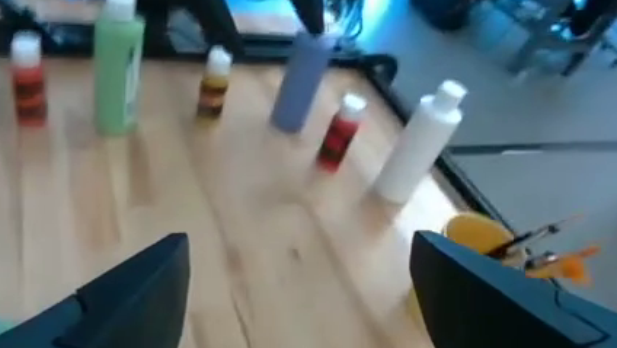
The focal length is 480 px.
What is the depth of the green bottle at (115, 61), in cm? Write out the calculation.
Physical size ≈ 4.7 cm
Edge pixels: (95, 61), (140, 61)
Size in the image = 140 - 95 = 45 px
Depth = focal length × physical size / size in the image = 480 × 4.7 / 45 = 50.1 cm
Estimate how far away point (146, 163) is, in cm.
54.2
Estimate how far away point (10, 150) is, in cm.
50.5
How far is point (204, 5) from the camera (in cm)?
28.0
